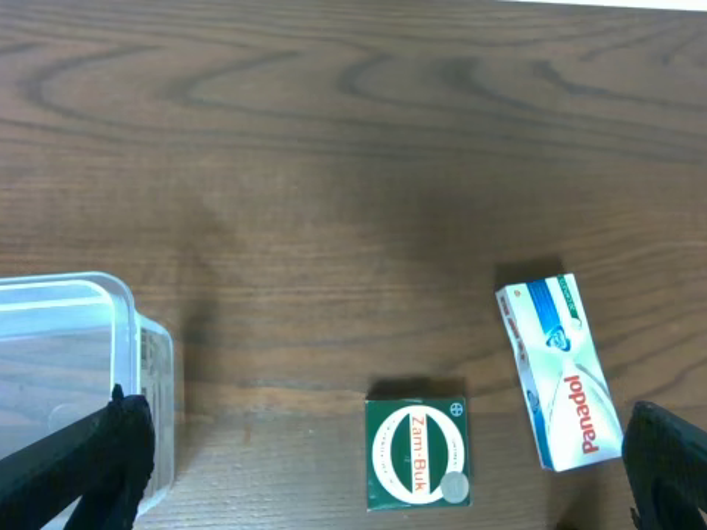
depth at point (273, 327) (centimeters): 33.0
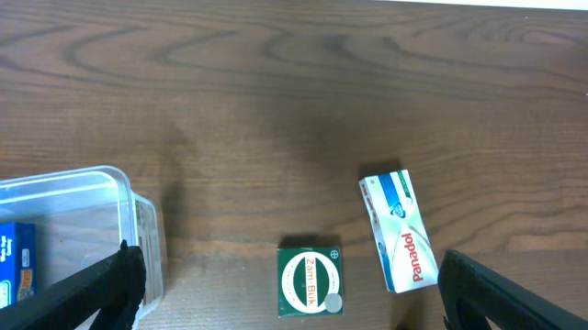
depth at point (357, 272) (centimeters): 31.8
